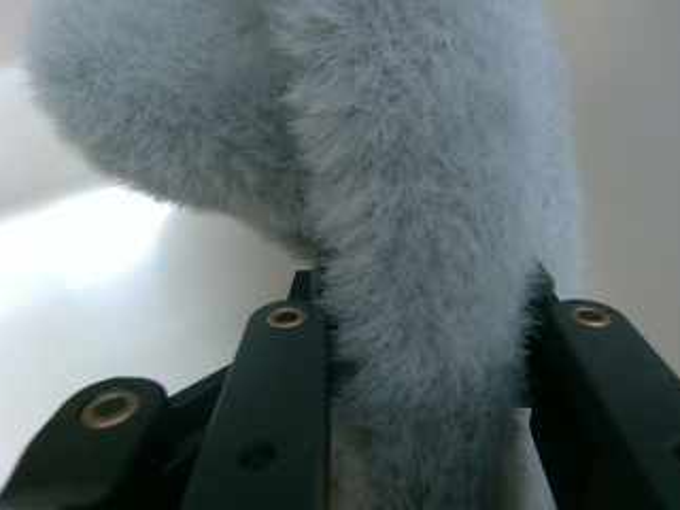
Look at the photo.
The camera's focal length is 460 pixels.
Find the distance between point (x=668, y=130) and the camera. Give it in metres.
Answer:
0.245 m
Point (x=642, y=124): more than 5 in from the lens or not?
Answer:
Yes
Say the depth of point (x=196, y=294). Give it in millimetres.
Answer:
178 mm
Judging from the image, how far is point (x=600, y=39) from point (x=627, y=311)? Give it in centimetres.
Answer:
15.8 cm
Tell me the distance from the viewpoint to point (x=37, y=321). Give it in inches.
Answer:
6.6 in
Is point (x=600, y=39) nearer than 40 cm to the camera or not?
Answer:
Yes
